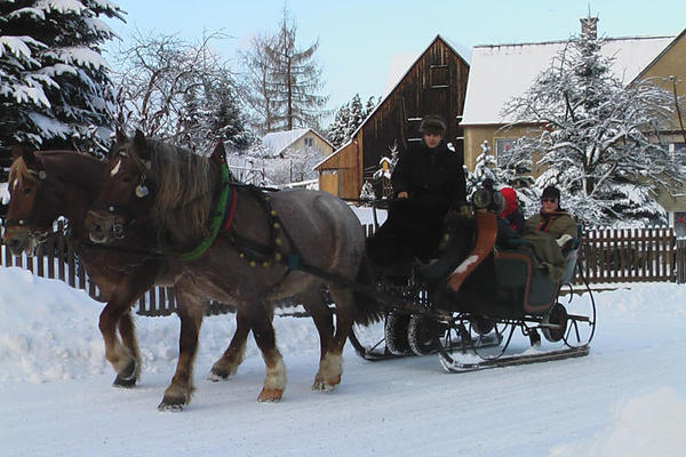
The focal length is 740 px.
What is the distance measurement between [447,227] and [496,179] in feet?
40.7

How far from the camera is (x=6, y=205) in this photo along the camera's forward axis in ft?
37.3

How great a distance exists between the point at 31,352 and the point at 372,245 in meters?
3.33

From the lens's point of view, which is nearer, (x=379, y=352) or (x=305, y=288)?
(x=305, y=288)

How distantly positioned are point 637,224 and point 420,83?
14279 millimetres

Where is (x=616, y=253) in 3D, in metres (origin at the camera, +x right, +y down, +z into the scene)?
(6.26, 0.56, 17.00)

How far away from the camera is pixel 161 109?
1402cm

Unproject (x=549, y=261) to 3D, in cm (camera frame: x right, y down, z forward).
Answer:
(213, 34, 768)

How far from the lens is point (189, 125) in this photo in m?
15.8

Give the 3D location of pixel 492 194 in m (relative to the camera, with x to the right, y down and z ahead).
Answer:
(1.44, -0.33, 7.18)

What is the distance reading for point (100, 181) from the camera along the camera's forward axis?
612 cm

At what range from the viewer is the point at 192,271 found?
5621 mm

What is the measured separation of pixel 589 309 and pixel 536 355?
5.71m

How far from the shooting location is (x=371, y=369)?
291 inches

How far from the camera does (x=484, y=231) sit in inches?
284

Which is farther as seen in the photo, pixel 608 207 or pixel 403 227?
pixel 608 207

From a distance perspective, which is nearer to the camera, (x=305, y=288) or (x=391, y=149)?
(x=305, y=288)

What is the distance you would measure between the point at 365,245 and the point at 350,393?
4.86ft

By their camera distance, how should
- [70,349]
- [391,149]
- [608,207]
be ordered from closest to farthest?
[70,349], [608,207], [391,149]

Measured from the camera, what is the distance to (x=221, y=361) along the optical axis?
6727 mm

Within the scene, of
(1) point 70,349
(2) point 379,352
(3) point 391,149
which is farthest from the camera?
(3) point 391,149

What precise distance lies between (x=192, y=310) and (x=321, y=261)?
123cm

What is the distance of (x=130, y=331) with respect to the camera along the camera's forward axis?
6500 mm
